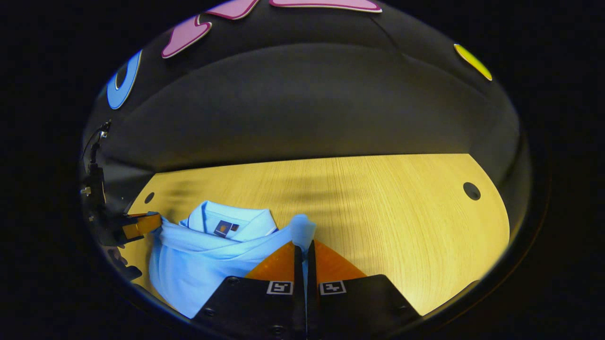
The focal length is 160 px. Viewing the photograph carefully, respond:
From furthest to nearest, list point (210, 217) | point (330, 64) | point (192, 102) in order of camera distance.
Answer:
1. point (210, 217)
2. point (192, 102)
3. point (330, 64)

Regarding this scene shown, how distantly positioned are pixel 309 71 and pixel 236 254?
0.999 ft

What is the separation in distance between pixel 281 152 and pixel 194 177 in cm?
25.8

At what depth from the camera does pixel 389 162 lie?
29.3cm

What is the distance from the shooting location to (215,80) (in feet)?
0.523

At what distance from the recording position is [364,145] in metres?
0.286

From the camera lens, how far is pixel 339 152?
12.10 inches

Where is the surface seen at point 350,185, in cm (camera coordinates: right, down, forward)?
(8.7, 2.3, 26.5)

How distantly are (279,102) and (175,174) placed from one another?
41.8 cm

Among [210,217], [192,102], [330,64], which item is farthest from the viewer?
[210,217]

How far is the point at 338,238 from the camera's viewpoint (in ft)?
0.625

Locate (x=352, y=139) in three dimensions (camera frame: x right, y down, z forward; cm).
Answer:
(9.5, -7.5, 27.3)

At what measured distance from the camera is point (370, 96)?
0.619 ft

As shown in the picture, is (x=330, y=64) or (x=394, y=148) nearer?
(x=330, y=64)

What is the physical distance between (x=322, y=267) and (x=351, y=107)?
0.782 feet

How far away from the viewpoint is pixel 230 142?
0.278 metres

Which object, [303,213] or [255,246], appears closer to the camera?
[255,246]

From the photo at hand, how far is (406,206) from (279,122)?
26.8 cm

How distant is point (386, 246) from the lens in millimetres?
163

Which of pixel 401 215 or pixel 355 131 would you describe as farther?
pixel 355 131

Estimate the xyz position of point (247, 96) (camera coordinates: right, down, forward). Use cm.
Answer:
(-8.4, -13.5, 19.3)

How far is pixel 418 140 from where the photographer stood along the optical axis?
254mm

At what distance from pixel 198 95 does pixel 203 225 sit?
26.1 cm
